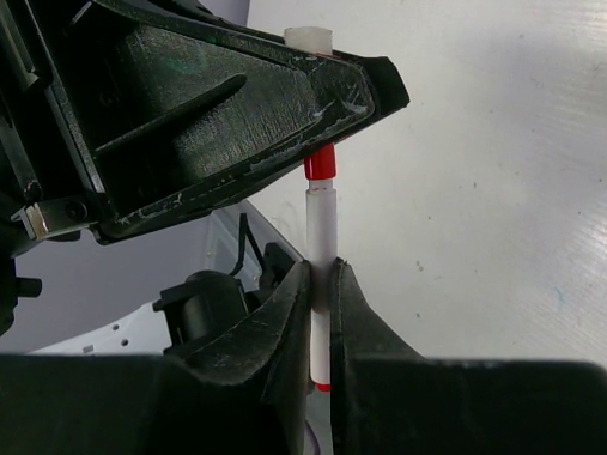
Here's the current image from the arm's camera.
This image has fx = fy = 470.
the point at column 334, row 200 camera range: 14 cm
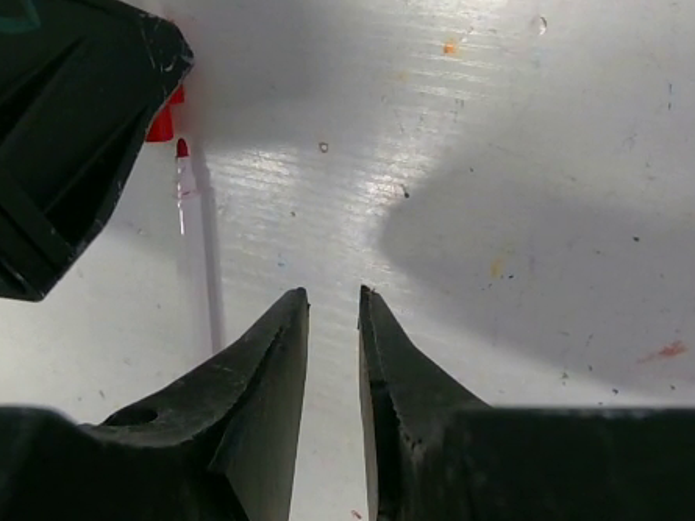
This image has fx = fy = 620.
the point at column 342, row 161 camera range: 17 cm
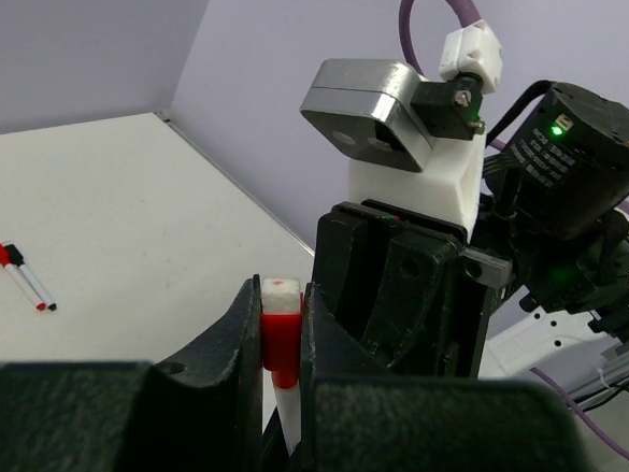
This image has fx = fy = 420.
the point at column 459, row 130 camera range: 15 cm
